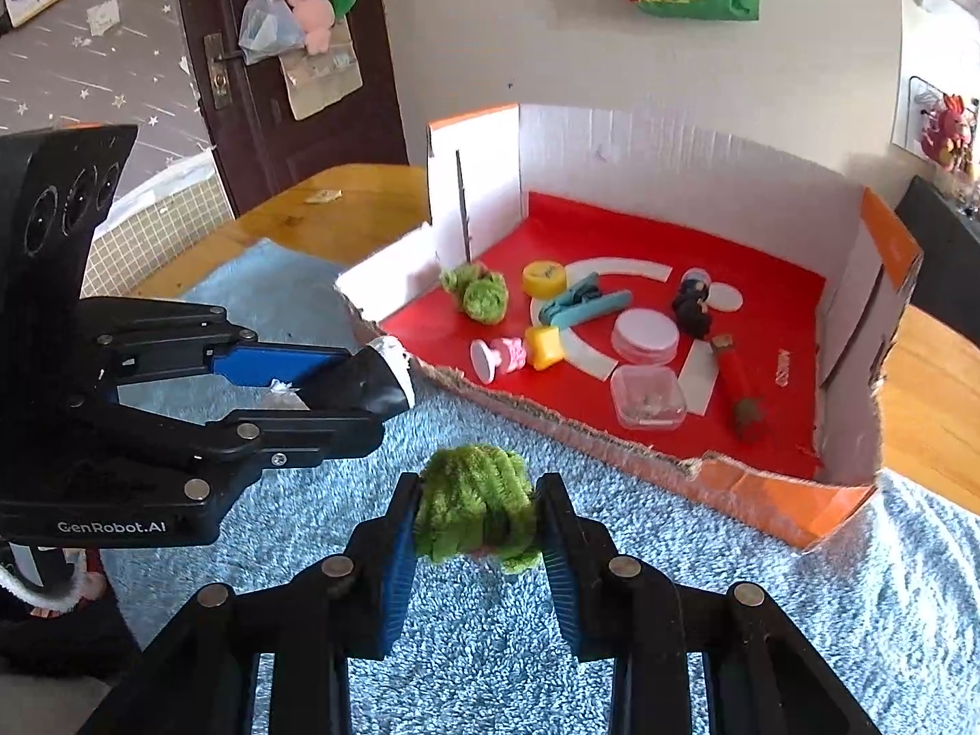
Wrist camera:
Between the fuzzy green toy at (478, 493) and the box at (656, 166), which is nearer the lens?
the fuzzy green toy
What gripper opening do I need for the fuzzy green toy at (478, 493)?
around 2.8 centimetres
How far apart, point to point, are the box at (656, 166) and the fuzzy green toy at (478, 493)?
around 27.7 centimetres
